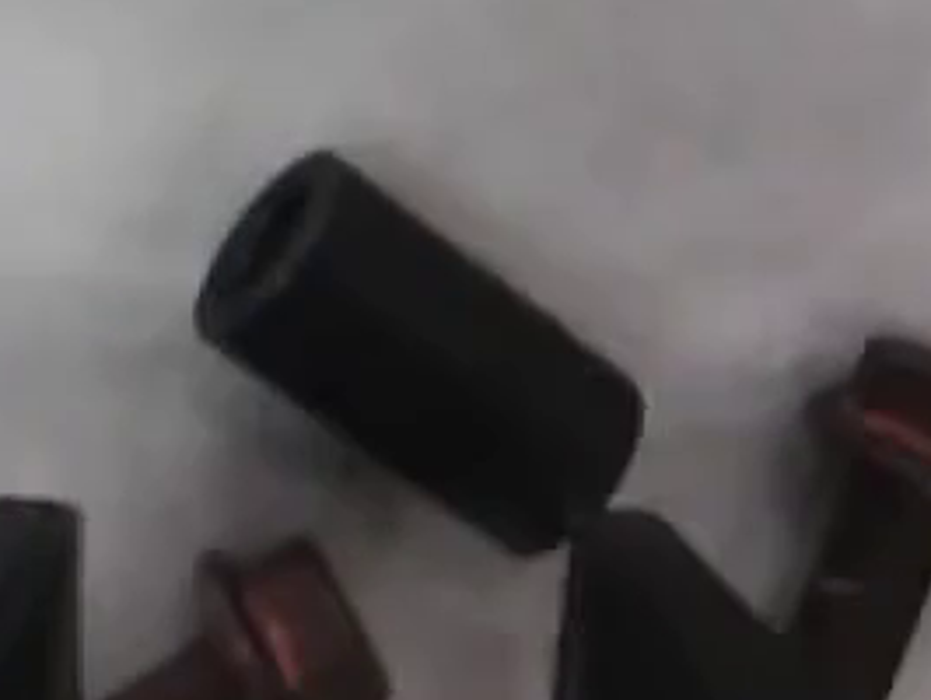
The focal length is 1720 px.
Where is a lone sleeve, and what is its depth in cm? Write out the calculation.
Location: (414, 355)
Opposite edges: (358, 446), (490, 270)
Apparent size = sqrt((490 - 358)^2 + (446 - 270)^2) = 220 px
Real size ≈ 1.8 cm
Depth = focal length * real size / apparent size = 1720 * 1.8 / 220 = 14.1 cm
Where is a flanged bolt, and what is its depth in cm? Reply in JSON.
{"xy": [288, 663], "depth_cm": 13.7}
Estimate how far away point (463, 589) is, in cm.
15.9
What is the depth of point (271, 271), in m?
0.14
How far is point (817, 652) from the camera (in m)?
0.16
